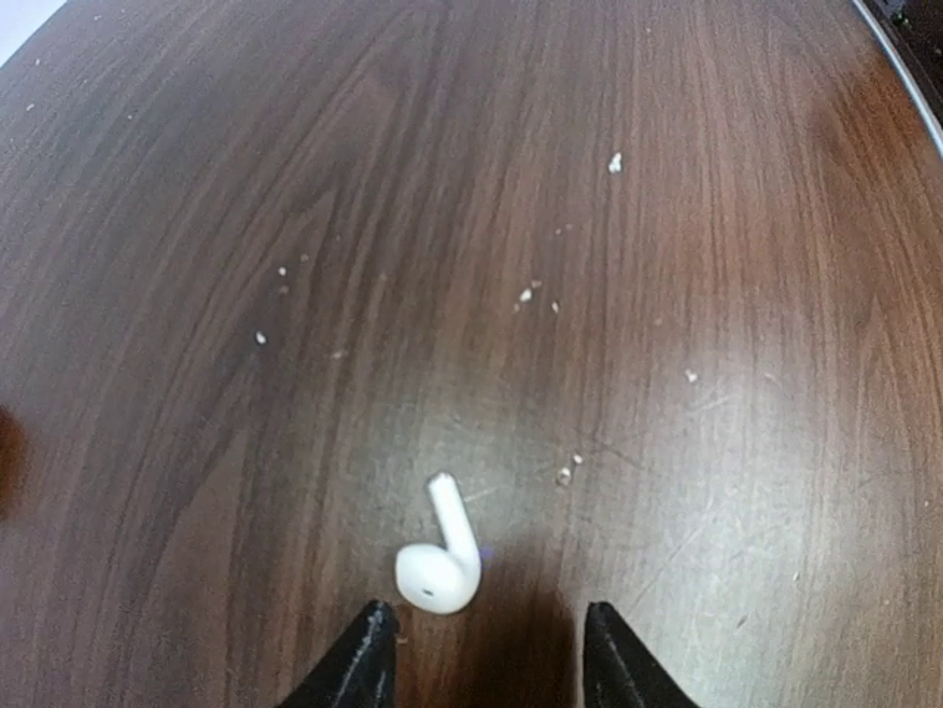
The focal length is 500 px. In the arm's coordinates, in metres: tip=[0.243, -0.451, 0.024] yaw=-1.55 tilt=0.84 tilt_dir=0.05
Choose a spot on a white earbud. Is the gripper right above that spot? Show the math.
White earbud: pixel (436, 578)
Where the gripper would land: (491, 621)
Gap right in the picture: about -0.013 m
Gap up in the picture: about 0.010 m
Picture right, in the arm's axes = (cos(yaw), sin(yaw)) = (cos(-1.55), sin(-1.55)) = (0.021, -1.000)
Picture up, in the arm's axes = (-sin(yaw), cos(yaw)) = (1.000, 0.021)
Move = gap right * picture right + gap up * picture up = -0.013 * (0.021, -1.000) + 0.010 * (1.000, 0.021) = (0.010, 0.013) m
Goal = tip + move = (0.243, -0.451) + (0.010, 0.013) = (0.253, -0.438) m
Length of the move = sqrt(0.010^2 + 0.013^2) = 0.016 m
Lined up (within 0.02 m)? 0.016 < 0.02, so yes
